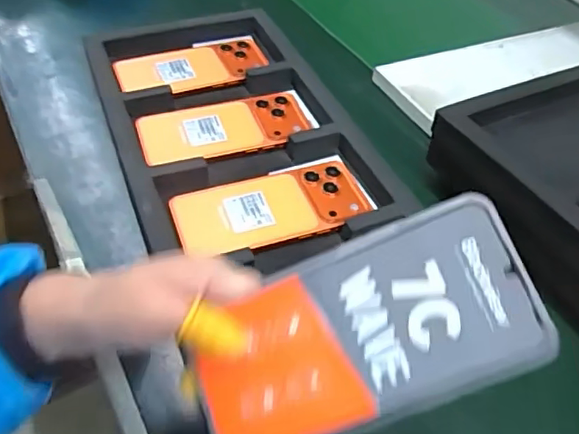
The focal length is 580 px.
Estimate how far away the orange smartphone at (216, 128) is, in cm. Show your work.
Edge pixels: (139, 146), (313, 115)
Actual size parallel to the image plane ≈ 17.3 cm
Size in pixels = sqrt((313 - 139)^2 + (146 - 115)^2) = 177 px
Distance from the camera = focal length * actual size / size in pixels = 580 * 17.3 / 177 = 56.7 cm
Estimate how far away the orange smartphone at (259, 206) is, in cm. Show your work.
Edge pixels: (177, 235), (364, 188)
Actual size parallel to the image plane ≈ 16.6 cm
Size in pixels = sqrt((364 - 177)^2 + (235 - 188)^2) = 193 px
Distance from the camera = focal length * actual size / size in pixels = 580 * 16.6 / 193 = 49.9 cm
